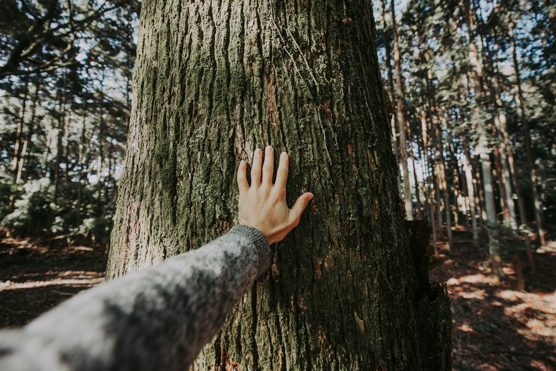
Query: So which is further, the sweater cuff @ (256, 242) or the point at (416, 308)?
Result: The point at (416, 308)
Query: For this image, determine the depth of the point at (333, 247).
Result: 0.583 meters
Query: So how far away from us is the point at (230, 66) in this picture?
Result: 0.635 meters
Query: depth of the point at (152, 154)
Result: 0.656 meters
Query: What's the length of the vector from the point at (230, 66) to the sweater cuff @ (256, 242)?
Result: 0.382 meters
